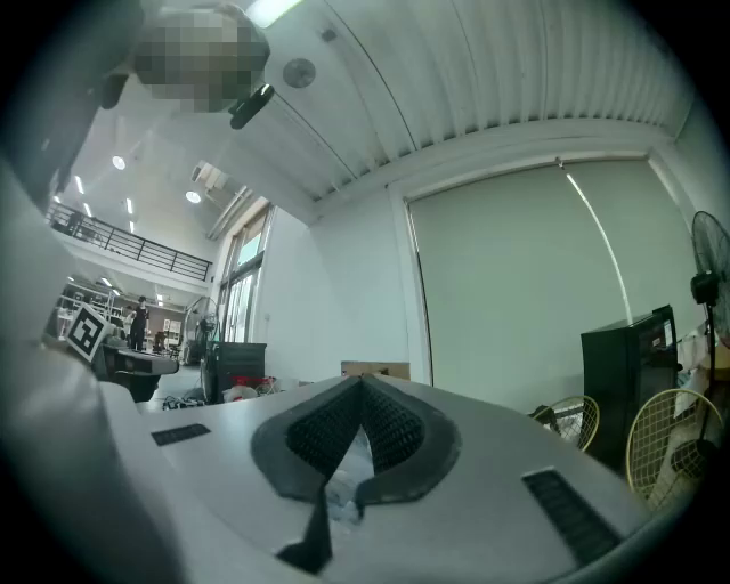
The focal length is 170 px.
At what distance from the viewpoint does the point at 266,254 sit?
2661 millimetres

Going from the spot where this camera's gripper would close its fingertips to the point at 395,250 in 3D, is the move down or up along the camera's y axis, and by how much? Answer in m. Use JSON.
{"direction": "up", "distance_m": 0.401}

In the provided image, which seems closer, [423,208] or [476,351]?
[476,351]

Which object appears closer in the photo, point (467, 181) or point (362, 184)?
point (467, 181)

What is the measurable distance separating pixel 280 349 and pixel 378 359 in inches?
52.12

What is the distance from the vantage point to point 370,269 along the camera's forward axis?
5.165ft

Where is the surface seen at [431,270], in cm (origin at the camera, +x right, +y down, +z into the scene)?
(60.7, -16.5, 146.3)

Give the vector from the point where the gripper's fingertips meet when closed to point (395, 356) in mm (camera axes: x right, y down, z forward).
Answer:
(254, 472, 1171)

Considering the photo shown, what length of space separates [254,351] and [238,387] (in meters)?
0.425

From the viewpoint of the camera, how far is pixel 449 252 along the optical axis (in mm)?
1413

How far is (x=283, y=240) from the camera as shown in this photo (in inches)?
97.61

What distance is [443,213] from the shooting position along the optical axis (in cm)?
152.1

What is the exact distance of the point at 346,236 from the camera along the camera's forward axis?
182.4 centimetres

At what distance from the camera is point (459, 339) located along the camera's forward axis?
1222mm

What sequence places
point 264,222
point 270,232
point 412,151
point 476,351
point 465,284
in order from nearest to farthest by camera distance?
point 476,351, point 465,284, point 412,151, point 270,232, point 264,222

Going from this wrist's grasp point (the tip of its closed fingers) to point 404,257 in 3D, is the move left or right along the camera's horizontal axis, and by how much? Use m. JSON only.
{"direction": "right", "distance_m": 0.350}

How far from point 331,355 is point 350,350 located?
0.229 meters

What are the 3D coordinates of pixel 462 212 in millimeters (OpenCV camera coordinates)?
(940, -729, 1421)

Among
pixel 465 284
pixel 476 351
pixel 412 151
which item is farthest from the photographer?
pixel 412 151

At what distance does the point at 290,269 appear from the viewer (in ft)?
7.201

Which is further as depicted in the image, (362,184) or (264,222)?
(264,222)

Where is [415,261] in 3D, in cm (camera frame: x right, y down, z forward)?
(45.8, -24.3, 146.0)

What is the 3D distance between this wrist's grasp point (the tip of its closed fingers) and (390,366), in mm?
1288

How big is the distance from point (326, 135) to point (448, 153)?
120.0 cm

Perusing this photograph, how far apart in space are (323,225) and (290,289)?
915mm

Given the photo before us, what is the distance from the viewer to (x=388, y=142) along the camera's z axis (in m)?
1.387

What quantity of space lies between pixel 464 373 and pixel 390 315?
29.54 inches
